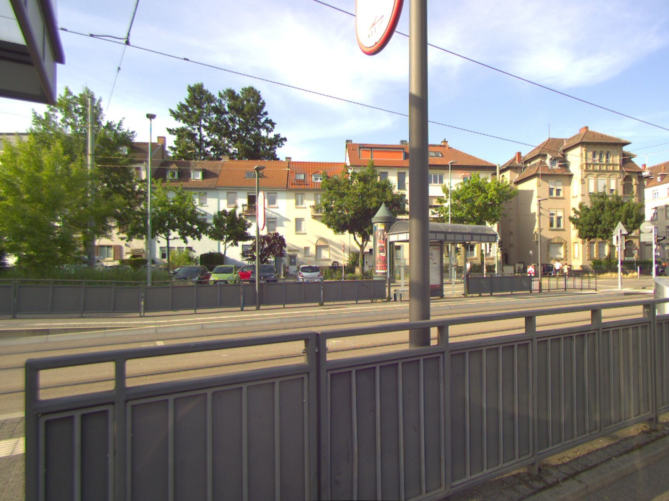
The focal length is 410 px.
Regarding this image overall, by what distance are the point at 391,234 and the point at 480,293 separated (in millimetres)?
5092

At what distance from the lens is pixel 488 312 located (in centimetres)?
1210

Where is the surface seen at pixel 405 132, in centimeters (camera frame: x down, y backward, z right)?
(-58, -212, 37)

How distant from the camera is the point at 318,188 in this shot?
49.5 m

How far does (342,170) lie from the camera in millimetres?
39136

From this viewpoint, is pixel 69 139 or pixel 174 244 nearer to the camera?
pixel 69 139

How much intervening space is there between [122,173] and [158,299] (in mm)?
30524

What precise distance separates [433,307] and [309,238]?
1437 inches

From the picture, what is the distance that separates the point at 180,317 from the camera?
1057 centimetres

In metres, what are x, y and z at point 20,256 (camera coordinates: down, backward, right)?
(0.26, -19.67, -14.30)

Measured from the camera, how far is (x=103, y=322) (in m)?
9.49

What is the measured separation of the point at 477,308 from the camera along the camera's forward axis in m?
13.1

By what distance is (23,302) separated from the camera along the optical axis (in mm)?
10960

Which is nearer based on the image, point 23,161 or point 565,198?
point 23,161

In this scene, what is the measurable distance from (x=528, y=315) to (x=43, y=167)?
2253 centimetres

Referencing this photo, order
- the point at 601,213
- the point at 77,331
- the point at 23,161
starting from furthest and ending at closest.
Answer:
1. the point at 601,213
2. the point at 23,161
3. the point at 77,331

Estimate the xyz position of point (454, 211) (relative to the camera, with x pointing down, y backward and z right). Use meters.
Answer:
(-4.18, -44.62, 13.19)

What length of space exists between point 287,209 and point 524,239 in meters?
31.4

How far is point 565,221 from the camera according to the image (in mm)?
51151

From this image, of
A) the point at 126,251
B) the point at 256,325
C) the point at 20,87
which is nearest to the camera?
the point at 20,87

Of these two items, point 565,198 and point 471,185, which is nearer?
point 471,185

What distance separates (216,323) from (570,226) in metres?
52.2

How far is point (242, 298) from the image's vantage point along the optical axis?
1353cm
